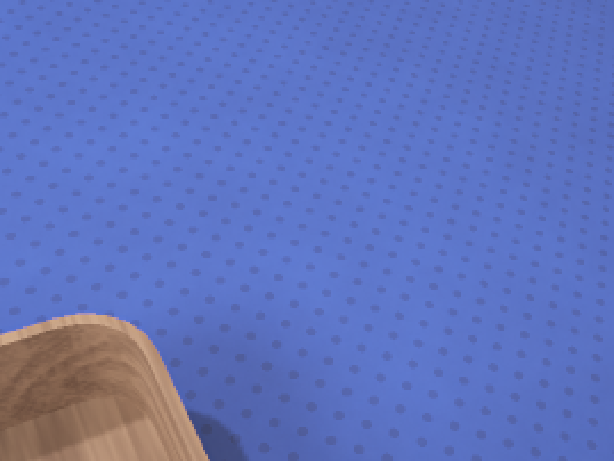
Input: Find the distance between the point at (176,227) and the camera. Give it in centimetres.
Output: 32.2
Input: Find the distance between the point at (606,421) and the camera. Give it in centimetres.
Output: 27.5
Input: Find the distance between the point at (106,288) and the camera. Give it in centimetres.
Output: 29.6
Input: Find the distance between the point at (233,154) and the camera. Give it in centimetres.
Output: 35.8
